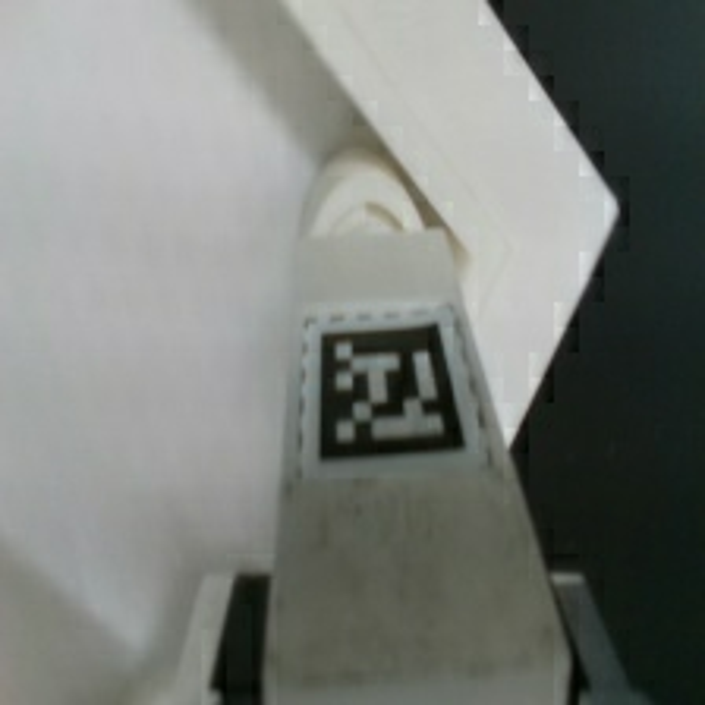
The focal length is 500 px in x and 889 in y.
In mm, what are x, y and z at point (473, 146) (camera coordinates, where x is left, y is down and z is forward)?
(-27, -26, 116)

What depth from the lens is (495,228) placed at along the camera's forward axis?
12.1 cm

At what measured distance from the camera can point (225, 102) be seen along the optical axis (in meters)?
0.136

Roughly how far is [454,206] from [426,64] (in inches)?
0.78

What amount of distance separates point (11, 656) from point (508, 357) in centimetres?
16.8

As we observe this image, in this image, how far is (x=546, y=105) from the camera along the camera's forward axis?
116mm

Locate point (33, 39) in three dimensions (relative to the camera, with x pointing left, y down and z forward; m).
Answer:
(0.085, -0.045, 0.129)

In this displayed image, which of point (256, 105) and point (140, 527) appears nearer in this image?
point (256, 105)

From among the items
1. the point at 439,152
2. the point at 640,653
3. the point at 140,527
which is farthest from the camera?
the point at 640,653

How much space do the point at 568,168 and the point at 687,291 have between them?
70 millimetres

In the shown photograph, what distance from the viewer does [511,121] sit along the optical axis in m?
0.116

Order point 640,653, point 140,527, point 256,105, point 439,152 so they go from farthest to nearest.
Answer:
point 640,653
point 140,527
point 256,105
point 439,152

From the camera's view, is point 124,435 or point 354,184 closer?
point 354,184

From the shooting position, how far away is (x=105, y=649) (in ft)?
0.544

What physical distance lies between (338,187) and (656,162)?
10.0 cm

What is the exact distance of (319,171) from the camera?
0.142 metres

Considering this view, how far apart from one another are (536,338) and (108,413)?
0.124 m

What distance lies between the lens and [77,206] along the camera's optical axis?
0.138 meters

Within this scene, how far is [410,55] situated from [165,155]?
70 mm

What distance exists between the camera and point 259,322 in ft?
0.488

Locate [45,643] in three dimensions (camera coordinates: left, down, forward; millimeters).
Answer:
(103, 55, 164)

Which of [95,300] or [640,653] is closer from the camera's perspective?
[95,300]

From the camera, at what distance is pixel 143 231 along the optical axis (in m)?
0.141
